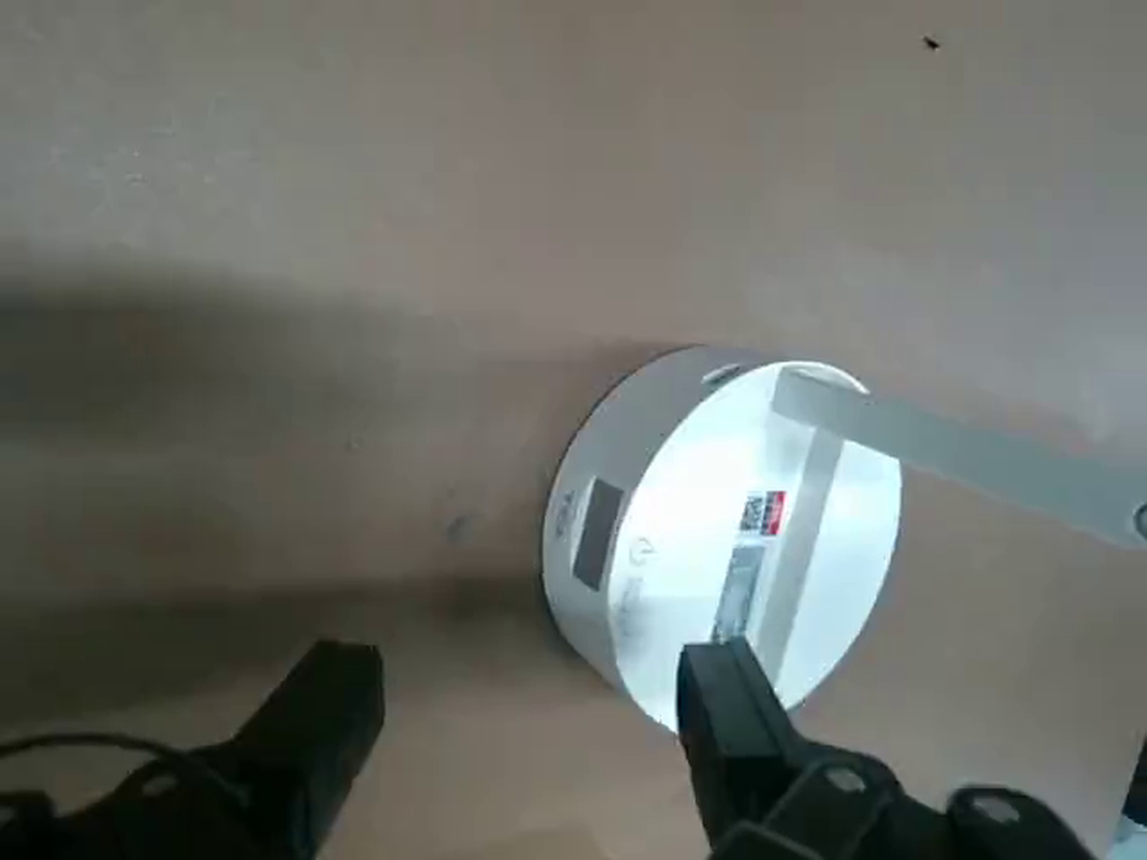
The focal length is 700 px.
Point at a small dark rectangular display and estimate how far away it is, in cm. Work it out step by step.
Location: (603, 506)
Edge pixels: (584, 584), (608, 484)
Span in the image = sqrt((608 - 584)^2 + (584 - 484)^2) = 103 px
True span: about 2.8 cm
Distance = focal length * true span / span in the image = 700 * 2.8 / 103 = 19.0 cm
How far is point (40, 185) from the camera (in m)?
0.131
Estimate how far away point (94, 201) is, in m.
0.136
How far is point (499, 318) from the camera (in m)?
0.185
